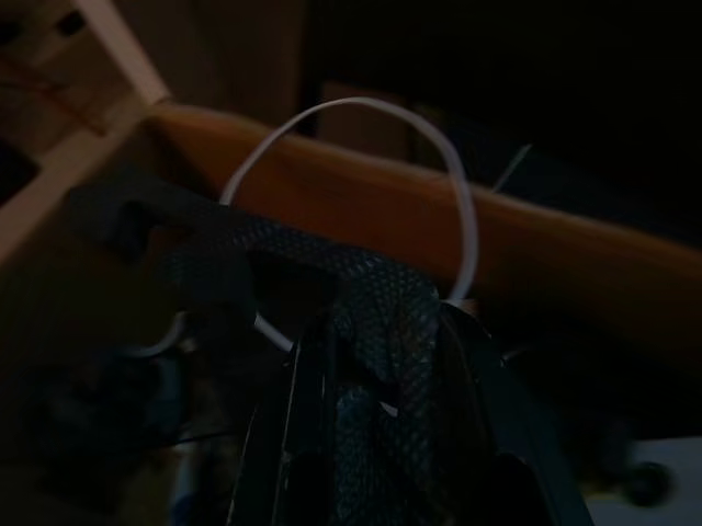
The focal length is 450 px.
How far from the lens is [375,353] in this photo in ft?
0.293

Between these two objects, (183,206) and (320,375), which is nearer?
(320,375)

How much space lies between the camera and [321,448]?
6.6 centimetres

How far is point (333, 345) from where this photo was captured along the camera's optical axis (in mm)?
88

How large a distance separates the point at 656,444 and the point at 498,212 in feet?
0.489

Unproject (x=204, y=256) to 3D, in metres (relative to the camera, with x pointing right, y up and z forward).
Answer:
(-0.037, 0.000, 0.111)

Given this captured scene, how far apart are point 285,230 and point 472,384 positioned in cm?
5.9

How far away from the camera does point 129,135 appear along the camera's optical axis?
323mm

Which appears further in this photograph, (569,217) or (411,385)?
(569,217)

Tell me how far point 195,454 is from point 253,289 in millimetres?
284

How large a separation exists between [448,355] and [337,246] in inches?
1.45

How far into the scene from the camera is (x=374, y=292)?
0.097 m

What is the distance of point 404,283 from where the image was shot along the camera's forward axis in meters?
0.097

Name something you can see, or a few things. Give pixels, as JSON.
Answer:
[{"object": "black mesh strap", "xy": [384, 294]}]

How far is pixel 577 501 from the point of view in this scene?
2.42 inches

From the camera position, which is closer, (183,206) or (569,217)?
(183,206)

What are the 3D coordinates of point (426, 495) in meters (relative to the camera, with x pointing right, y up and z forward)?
(0.012, -0.041, 0.076)

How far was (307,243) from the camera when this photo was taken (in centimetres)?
10.8
